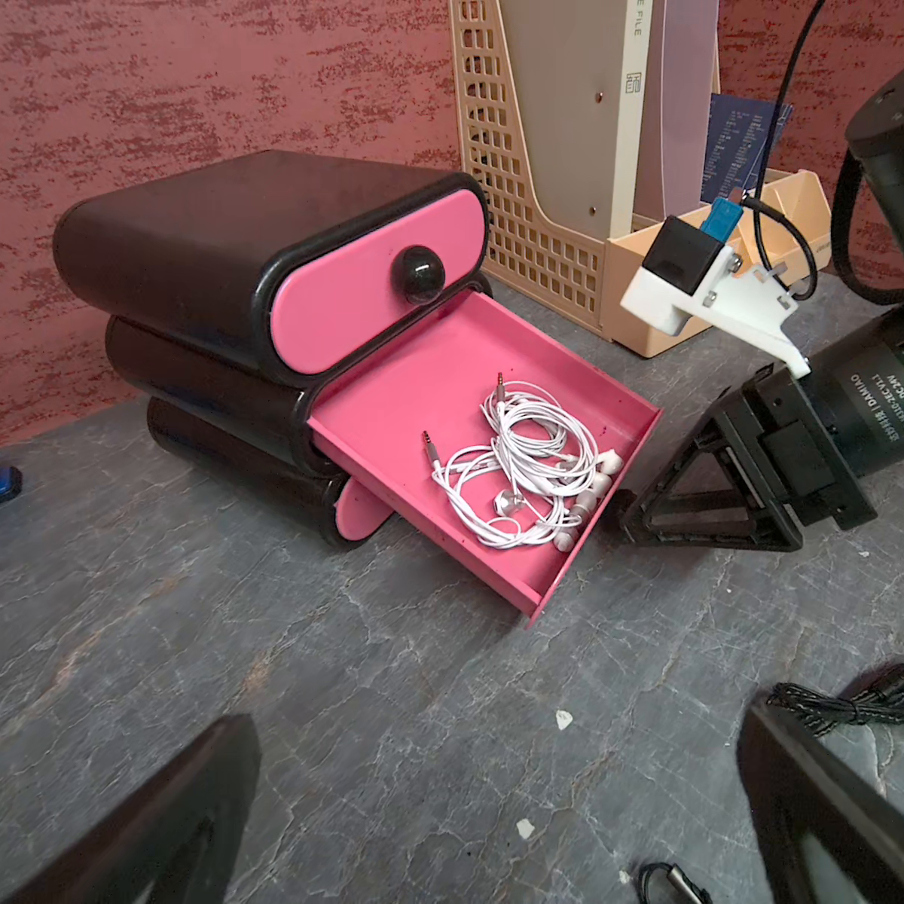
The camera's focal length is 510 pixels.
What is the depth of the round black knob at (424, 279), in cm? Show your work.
True size ~ 2.9 cm
Endpoints: (398, 255), (439, 292)
Size in the image = sqrt((439 - 398)**2 + (292 - 255)**2) = 55 px
Distance = focal length * true size / size in the image = 510 * 2.9 / 55 = 26.9 cm
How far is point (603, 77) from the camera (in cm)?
42.1
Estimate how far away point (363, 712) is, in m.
0.264
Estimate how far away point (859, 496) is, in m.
0.199
